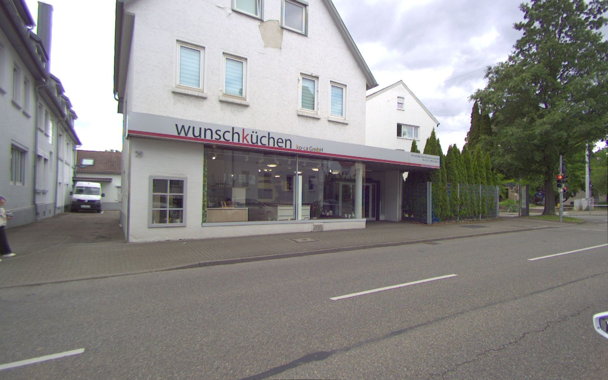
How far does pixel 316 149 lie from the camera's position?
1185 cm

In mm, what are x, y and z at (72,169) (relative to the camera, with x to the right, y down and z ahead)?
(-23209, -2166, 30978)

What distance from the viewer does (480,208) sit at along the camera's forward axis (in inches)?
753

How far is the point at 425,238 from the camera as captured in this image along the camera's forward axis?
11352mm

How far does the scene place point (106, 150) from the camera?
1405 inches

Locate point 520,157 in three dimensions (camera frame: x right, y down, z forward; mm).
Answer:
(16943, -2631, 24699)

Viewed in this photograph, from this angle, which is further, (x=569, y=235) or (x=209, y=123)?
(x=569, y=235)

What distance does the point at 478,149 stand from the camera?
79.4ft

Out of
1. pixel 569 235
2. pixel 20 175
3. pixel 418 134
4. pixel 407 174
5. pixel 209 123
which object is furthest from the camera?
pixel 418 134

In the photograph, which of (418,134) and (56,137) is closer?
(56,137)

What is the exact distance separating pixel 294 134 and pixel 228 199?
10.8 feet

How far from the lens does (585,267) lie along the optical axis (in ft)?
21.2

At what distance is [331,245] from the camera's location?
364 inches

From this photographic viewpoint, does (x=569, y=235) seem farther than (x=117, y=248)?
Yes

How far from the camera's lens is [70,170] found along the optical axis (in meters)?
29.6

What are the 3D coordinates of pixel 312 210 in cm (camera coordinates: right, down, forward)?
(31, 91, 1626)

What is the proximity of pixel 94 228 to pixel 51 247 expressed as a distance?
380 cm

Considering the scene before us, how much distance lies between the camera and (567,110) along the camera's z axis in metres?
19.6

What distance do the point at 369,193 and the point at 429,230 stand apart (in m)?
6.56

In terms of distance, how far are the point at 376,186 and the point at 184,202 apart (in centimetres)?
1165

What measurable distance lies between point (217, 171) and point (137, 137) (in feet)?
16.8

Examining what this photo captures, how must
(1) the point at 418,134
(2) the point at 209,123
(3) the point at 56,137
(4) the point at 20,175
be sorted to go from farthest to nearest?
(1) the point at 418,134, (3) the point at 56,137, (4) the point at 20,175, (2) the point at 209,123

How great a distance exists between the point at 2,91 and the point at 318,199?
42.1ft
